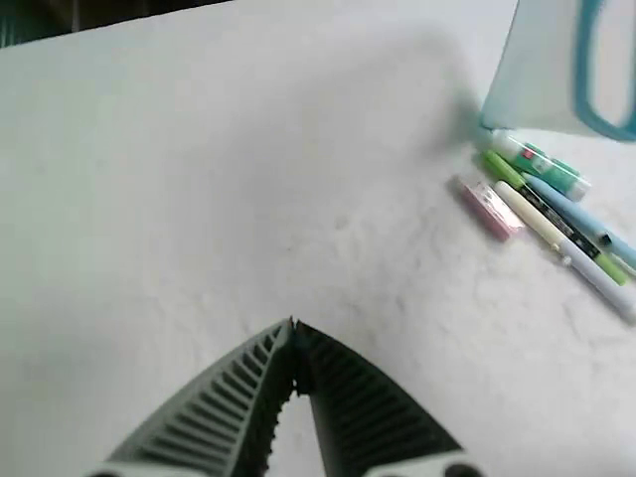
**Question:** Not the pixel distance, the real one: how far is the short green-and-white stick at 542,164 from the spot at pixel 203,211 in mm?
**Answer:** Roughly 270 millimetres in a straight line.

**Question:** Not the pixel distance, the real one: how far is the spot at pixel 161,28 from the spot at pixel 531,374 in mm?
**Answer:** Roughly 448 millimetres in a straight line.

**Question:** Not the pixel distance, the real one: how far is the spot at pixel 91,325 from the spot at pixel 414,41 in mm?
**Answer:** Roughly 366 millimetres in a straight line.

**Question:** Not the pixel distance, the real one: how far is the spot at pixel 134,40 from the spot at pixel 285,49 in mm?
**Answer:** Roughly 153 millimetres in a straight line.

